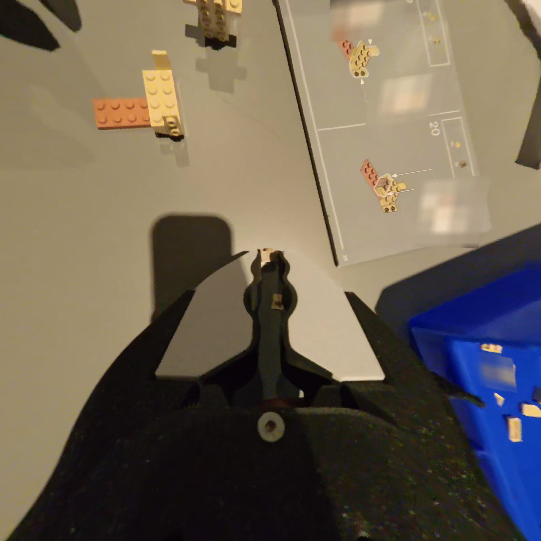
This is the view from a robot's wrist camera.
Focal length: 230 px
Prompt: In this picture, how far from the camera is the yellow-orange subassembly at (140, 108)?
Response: 13.7 centimetres

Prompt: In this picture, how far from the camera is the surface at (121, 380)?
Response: 6.2 centimetres

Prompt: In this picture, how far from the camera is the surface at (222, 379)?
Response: 6.7 centimetres

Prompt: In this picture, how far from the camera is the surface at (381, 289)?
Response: 16.1 centimetres

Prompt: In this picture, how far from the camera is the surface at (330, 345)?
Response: 7.3 centimetres

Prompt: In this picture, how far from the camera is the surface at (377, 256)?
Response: 15.8 centimetres

